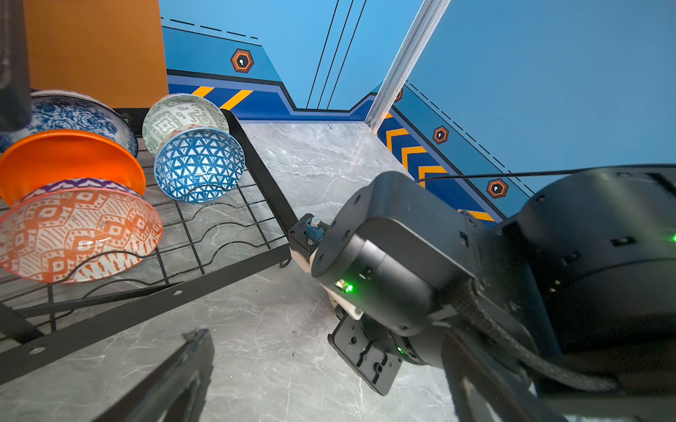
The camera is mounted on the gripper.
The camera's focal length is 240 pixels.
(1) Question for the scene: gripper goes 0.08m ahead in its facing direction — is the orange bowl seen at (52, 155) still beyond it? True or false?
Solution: True
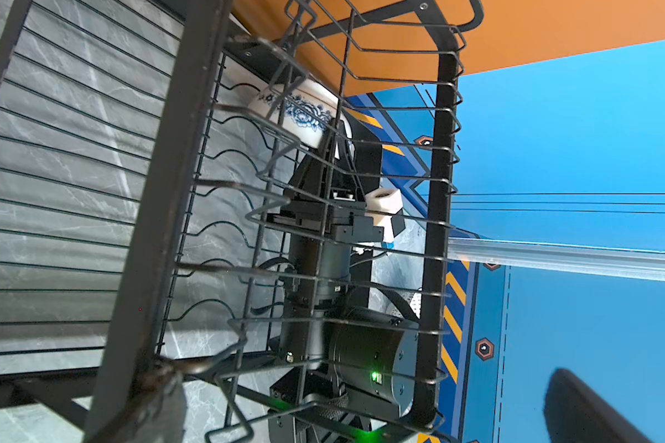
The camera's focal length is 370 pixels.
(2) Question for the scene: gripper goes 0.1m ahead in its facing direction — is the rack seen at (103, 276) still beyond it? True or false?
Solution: True
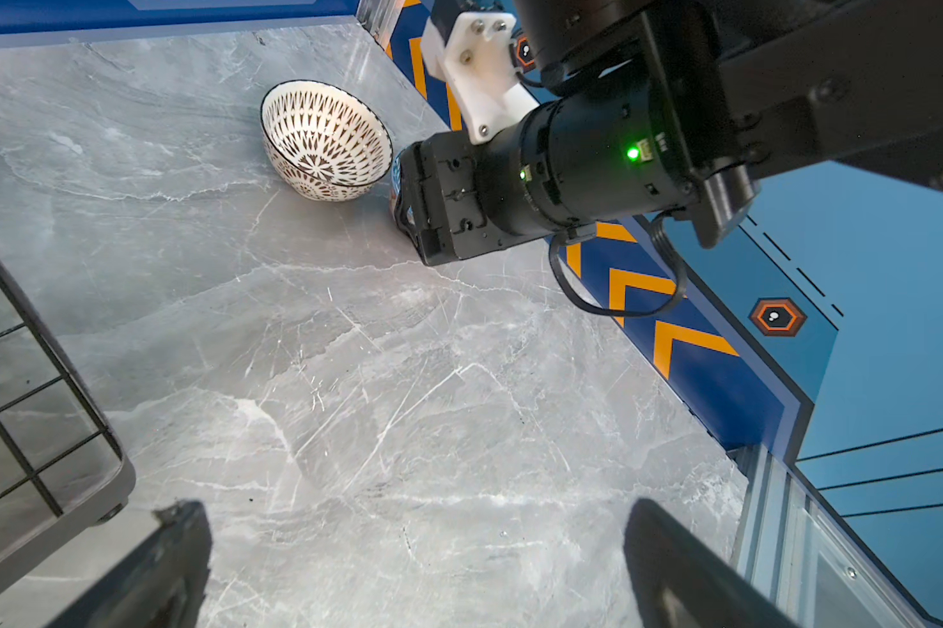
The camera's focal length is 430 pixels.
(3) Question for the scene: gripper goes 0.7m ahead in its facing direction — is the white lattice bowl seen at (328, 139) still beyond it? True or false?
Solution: False
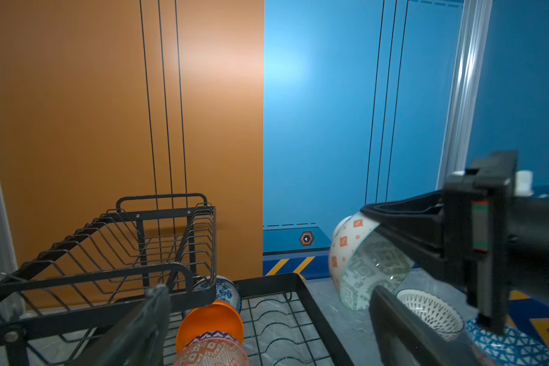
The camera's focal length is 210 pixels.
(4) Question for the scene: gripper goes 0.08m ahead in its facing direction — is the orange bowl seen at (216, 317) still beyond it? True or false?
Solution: True
